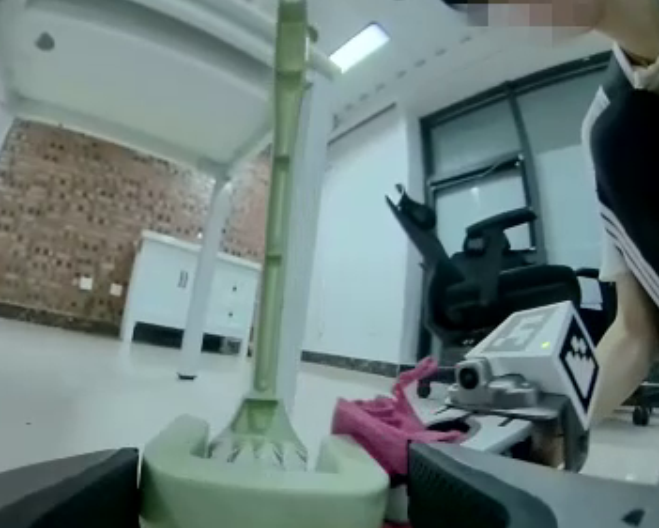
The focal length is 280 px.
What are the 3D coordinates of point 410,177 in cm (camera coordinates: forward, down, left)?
(255.7, -77.7, -72.8)

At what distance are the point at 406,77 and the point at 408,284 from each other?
211.3 cm

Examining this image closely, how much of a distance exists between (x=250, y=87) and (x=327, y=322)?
241.5 centimetres

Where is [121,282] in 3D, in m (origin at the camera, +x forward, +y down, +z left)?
(1.883, 0.106, 1.649)

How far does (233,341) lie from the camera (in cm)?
222.1

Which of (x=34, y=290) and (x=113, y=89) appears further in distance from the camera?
(x=34, y=290)

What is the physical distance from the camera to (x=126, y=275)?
192.3cm

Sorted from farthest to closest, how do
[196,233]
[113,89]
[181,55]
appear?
[196,233], [113,89], [181,55]

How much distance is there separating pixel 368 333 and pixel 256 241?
1.46 meters

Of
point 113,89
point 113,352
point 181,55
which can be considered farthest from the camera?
point 113,352

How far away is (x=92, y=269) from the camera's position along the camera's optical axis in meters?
1.74

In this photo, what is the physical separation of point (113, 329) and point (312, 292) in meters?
1.97

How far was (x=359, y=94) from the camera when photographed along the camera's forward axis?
3033 mm

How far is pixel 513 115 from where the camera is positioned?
7.503 ft

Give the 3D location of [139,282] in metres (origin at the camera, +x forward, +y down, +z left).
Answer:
(1.632, 0.095, 1.261)

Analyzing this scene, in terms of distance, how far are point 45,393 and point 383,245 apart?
8.072ft

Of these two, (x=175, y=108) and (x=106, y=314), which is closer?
(x=175, y=108)

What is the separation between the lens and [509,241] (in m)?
2.06

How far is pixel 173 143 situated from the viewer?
0.80 meters

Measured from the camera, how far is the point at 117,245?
1904 mm

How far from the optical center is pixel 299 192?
1.636 ft

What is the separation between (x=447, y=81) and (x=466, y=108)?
0.32 meters

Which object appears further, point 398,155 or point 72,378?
point 398,155
